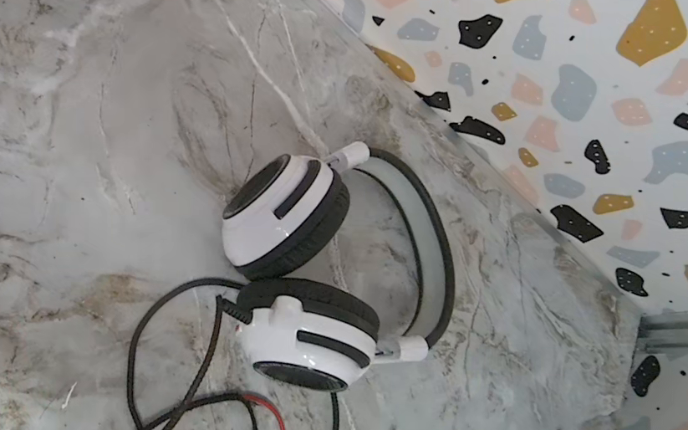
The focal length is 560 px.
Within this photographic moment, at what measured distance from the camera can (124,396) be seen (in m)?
0.379

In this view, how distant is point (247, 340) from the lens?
0.390m

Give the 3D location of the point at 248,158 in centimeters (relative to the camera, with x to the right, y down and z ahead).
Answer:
(-8.5, -4.5, 47.7)

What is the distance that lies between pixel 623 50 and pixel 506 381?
11.52 inches

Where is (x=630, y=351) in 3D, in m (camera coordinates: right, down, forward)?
(0.292, 0.134, 0.714)

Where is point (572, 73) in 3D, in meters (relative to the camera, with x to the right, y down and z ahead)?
(0.192, -0.120, 0.561)

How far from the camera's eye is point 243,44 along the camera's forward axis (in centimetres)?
49.7

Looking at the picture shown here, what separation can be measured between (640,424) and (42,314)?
661mm

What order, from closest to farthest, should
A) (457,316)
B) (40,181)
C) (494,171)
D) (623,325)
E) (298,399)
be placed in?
1. (40,181)
2. (298,399)
3. (457,316)
4. (494,171)
5. (623,325)

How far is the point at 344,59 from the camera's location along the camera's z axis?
0.564 m

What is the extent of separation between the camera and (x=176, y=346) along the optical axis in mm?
408

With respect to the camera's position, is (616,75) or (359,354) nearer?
(359,354)

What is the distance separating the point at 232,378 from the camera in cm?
43.1

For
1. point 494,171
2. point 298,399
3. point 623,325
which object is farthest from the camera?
point 623,325

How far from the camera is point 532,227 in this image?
66.9 centimetres

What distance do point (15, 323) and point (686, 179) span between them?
0.592 meters

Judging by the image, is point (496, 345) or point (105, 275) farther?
point (496, 345)

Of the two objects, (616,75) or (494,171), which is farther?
(494,171)

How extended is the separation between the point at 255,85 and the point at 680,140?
0.375 meters

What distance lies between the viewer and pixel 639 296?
2.487 feet

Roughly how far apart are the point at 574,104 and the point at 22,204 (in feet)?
1.622

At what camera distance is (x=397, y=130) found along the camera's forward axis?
0.586 metres

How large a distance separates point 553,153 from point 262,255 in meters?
0.375
